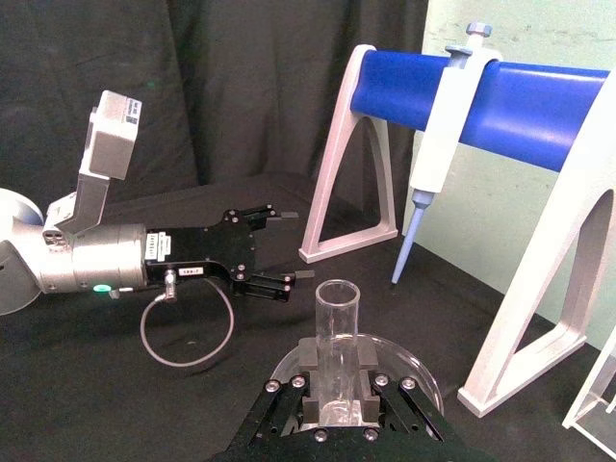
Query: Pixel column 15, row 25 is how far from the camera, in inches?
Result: 20.9 inches
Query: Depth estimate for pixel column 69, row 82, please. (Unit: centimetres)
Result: 58.9 centimetres
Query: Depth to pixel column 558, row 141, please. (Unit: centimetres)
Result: 26.9 centimetres
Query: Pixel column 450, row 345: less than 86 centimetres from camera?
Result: yes
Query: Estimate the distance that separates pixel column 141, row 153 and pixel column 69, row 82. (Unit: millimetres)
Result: 154 millimetres
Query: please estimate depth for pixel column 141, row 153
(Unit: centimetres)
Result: 69.2 centimetres
